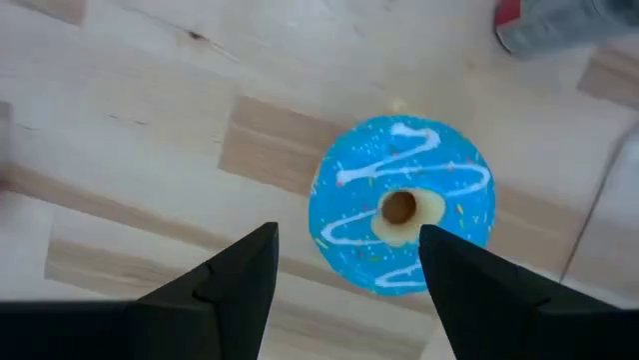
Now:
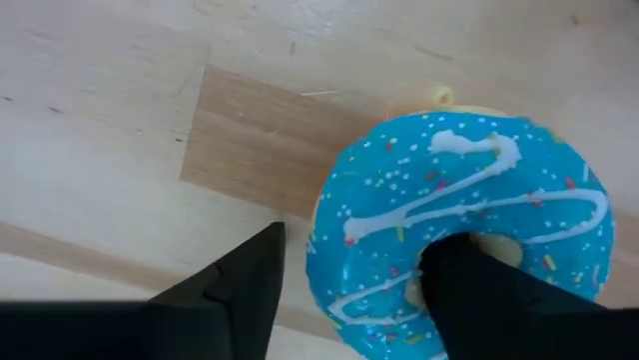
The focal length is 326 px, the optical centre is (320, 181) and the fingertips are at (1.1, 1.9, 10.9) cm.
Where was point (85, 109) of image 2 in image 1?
[159, 122]
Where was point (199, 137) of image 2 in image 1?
[231, 140]
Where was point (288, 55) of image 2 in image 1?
[289, 88]
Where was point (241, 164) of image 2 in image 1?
[259, 158]
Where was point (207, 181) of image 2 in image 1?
[236, 169]
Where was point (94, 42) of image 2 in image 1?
[167, 80]
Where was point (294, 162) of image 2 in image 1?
[295, 157]
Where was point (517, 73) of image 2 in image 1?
[438, 96]
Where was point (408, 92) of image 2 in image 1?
[368, 111]
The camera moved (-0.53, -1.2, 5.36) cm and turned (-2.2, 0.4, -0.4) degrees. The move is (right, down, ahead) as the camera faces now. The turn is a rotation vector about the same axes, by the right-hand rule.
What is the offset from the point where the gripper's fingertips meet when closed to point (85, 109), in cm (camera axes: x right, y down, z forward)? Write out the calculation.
Match in image 1: (159, 122)
Lens distortion: small
Corrected for the turn = (159, 122) rotated by (2.2, -0.4, 0.4) degrees = (155, 108)
Parallax in x = 155 − 85 = 70 px
Pixels from centre = 155 − 320 = -165 px
Depth = (focal length × move right − pixels from centre × move ahead) ÷ parallax = (326 × (-0.53) − (-165) × 5.36) ÷ 70 = (-172.78 − (-884.4)) ÷ 70 = 711.62 ÷ 70 = 10.2 cm
Right of the camera = (x − centre x) × depth ÷ focal length = (85 − 320) × 10.2 ÷ 326 = -7.4 cm
Down from the camera = (y − centre y) × depth ÷ focal length = (109 − 181) × 10.2 ÷ 326 = -2.3 cm
Offset = (right, down, depth) − fingertips = (-7.4, -2.3, 10.2) − (1.1, 1.9, 10.9) = (-8.5, -4.2, -0.7) cm
Between the fingers? no
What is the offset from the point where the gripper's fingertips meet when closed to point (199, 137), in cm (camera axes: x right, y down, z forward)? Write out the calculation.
Match in image 1: (231, 140)
Lens distortion: small
Corrected for the turn = (231, 140) rotated by (2.2, -0.4, 0.4) degrees = (228, 126)
Parallax in x = 228 − 199 = 29 px
Pixels from centre = 228 − 320 = -92 px
Depth = (focal length × move right − pixels from centre × move ahead) ÷ parallax = (326 × (-0.53) − (-92) × 5.36) ÷ 29 = (-172.78 − (-493.12)) ÷ 29 = 320.34 ÷ 29 = 11.0 cm
Right of the camera = (x − centre x) × depth ÷ focal length = (199 − 320) × 11.0 ÷ 326 = -4.1 cm
Down from the camera = (y − centre y) × depth ÷ focal length = (137 − 181) × 11.0 ÷ 326 = -1.5 cm
Offset = (right, down, depth) − fingertips = (-4.1, -1.5, 11.0) − (1.1, 1.9, 10.9) = (-5.2, -3.4, 0.1) cm
Between the fingers? no
